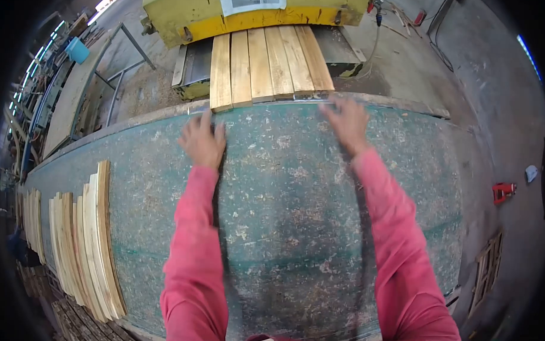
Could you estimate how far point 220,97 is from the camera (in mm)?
446

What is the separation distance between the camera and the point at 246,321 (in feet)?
1.117

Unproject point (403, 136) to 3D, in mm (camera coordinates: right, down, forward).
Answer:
(393, -107, 443)

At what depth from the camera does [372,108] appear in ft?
1.506

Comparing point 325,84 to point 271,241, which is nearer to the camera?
point 271,241

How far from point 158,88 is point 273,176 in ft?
5.422

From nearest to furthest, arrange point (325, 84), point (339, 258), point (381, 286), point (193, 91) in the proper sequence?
point (381, 286), point (339, 258), point (325, 84), point (193, 91)

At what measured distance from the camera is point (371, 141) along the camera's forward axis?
43.7 centimetres

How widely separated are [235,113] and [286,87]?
15.2 centimetres

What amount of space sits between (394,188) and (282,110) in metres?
0.322

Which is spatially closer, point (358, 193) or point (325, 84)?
point (358, 193)

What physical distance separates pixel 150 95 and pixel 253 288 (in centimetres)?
180.7

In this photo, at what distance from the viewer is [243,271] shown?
0.374m

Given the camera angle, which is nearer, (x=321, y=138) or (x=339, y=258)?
(x=339, y=258)

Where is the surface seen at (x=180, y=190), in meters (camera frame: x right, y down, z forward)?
(-0.231, 0.048, 0.416)

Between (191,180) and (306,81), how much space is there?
38.4 cm

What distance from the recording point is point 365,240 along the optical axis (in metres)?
0.386

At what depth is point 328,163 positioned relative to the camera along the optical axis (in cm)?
43.3

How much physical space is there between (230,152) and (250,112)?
11.6 cm

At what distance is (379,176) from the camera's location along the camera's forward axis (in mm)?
302

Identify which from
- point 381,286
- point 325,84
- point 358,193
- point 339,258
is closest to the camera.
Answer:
point 381,286

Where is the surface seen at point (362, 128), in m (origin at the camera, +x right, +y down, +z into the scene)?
(0.190, -0.092, 0.350)

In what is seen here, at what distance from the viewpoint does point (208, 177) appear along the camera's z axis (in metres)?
0.354
